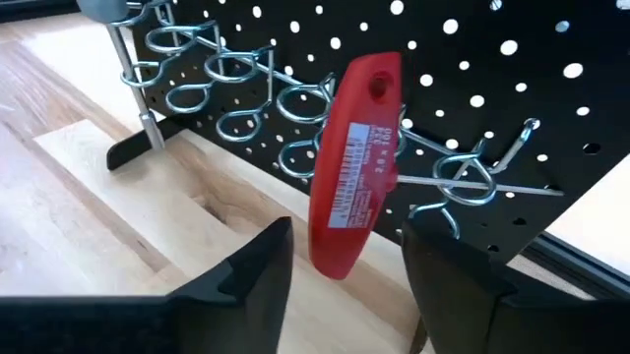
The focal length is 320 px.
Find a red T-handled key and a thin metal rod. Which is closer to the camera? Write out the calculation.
Red T-handled key: pixel (355, 176), depth ≈ 9.7 cm
Thin metal rod: pixel (477, 185), depth ≈ 15.3 cm
Comparison: 9.7 < 15.3
Closer to the camera: red T-handled key
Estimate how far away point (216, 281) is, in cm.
6.3
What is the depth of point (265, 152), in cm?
24.1
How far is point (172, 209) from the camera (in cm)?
23.5
